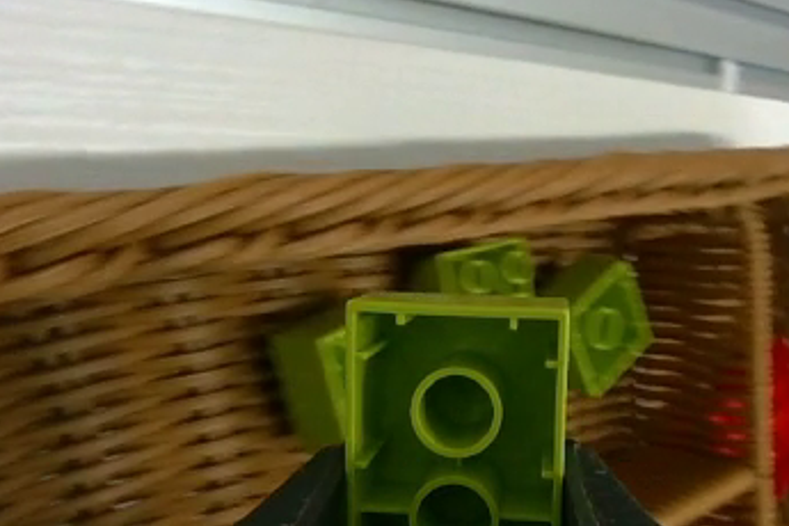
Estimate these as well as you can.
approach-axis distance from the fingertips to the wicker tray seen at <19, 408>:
0.027 metres
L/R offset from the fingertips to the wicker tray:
0.090 metres left
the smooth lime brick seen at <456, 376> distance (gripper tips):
0.019 metres
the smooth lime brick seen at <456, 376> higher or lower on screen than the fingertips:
higher
